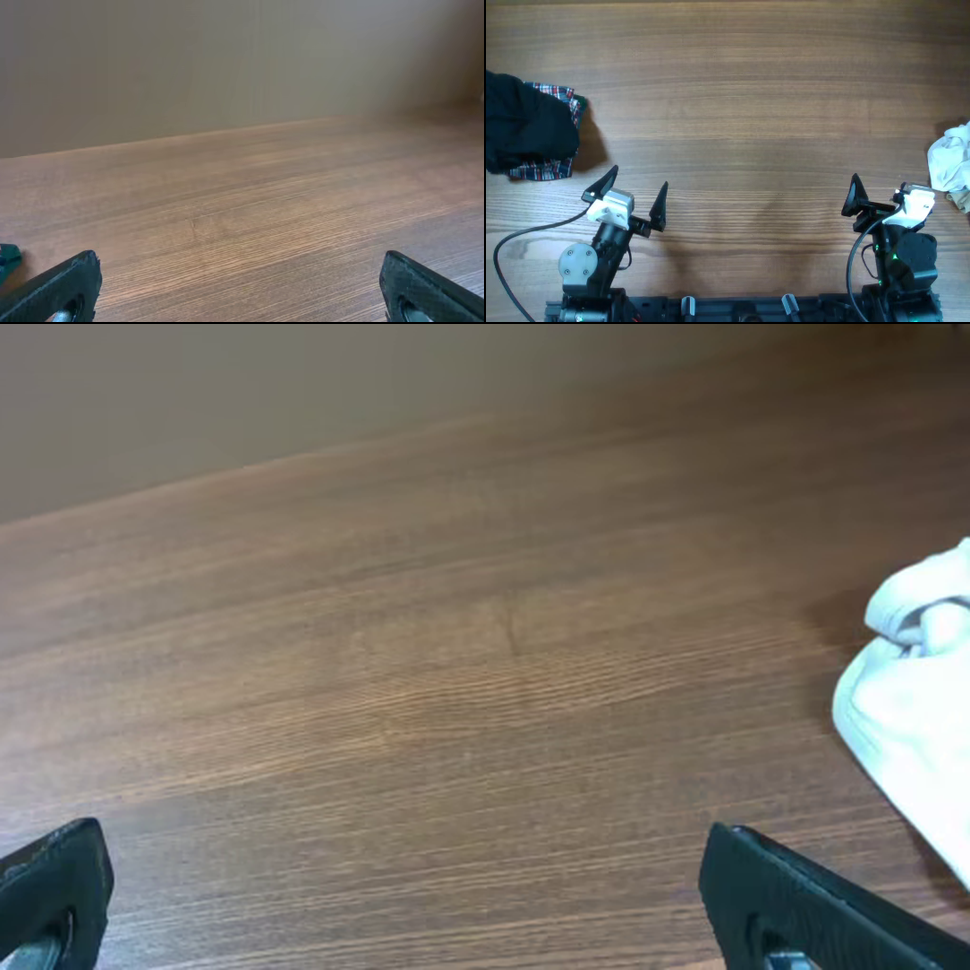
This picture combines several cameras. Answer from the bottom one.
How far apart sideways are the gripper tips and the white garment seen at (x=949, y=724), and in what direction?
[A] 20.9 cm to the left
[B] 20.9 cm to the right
B
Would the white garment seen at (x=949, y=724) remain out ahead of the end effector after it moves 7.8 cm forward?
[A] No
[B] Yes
B
